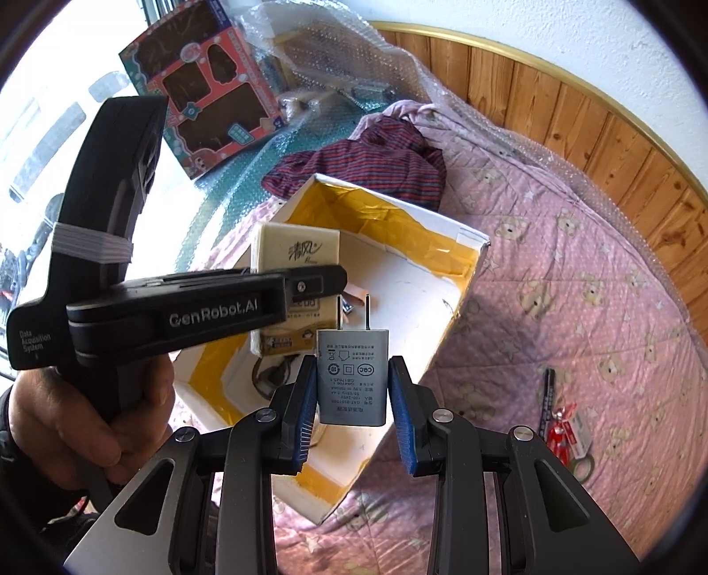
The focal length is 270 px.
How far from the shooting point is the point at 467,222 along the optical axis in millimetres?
399

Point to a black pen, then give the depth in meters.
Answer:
[548,394], 0.268 meters

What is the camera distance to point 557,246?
354mm

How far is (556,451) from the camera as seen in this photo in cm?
23.3

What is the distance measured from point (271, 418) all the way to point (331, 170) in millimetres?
442

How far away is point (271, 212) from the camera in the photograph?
47.6 centimetres

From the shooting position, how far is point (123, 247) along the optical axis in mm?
82

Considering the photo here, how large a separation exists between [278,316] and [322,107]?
0.647m

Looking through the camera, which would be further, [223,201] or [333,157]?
[223,201]

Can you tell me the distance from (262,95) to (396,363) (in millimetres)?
674

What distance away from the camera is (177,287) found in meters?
0.077

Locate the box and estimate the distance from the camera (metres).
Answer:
(420, 295), 0.362 metres

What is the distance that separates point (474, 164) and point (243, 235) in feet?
1.507

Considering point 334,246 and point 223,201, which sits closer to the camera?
point 334,246

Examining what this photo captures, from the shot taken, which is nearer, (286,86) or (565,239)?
(565,239)

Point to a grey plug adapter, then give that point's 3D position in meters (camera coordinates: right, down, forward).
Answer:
[353,376], at (0.001, 0.034, 0.109)

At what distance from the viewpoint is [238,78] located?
45.5 cm

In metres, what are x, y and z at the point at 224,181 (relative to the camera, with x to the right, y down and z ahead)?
(-0.299, -0.264, 0.554)

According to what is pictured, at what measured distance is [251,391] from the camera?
34.3 cm

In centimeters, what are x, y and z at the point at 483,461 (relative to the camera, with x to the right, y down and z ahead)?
(3.8, 4.9, 6.1)
